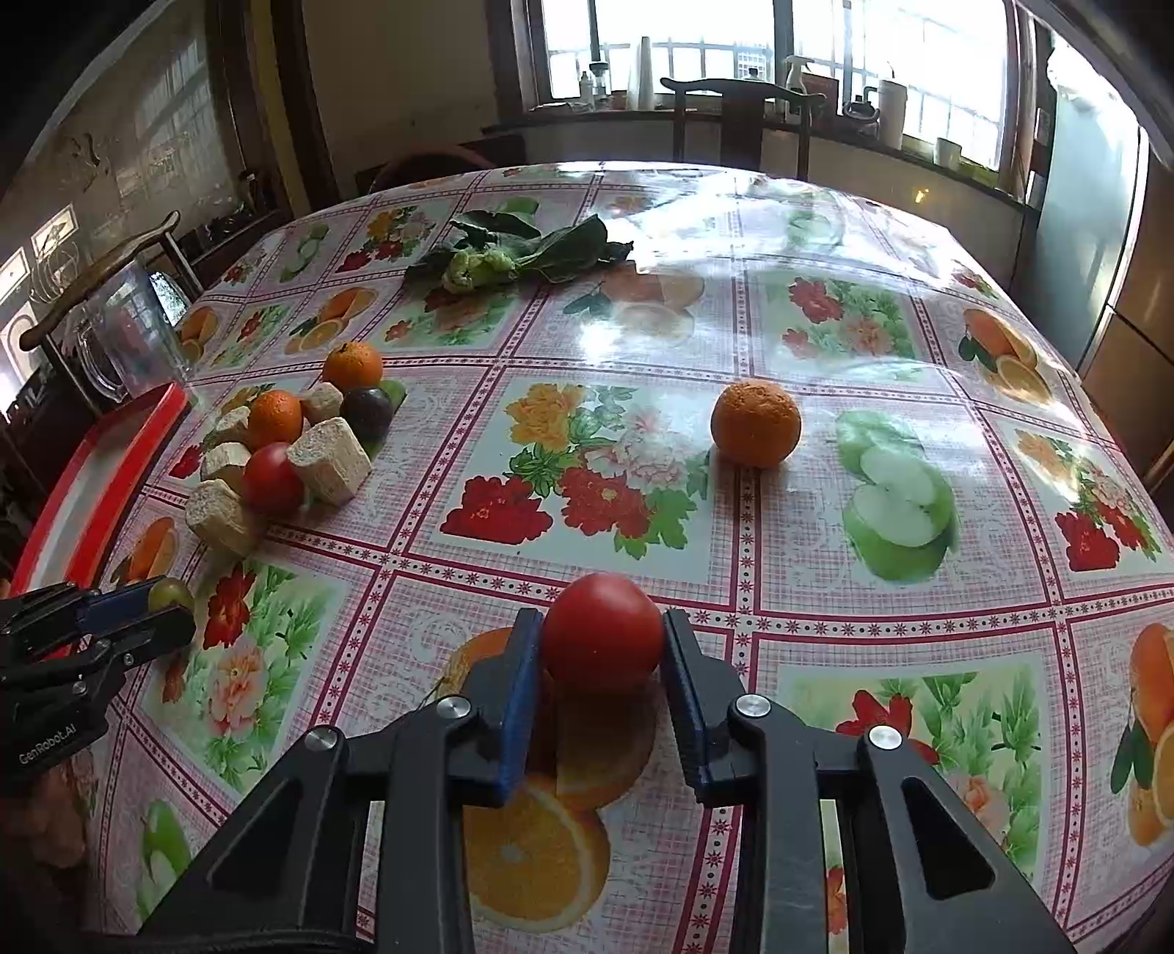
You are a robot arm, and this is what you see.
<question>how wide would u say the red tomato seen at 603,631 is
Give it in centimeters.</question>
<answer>2.9 centimeters</answer>
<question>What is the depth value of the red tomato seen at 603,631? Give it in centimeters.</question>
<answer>10.3 centimeters</answer>
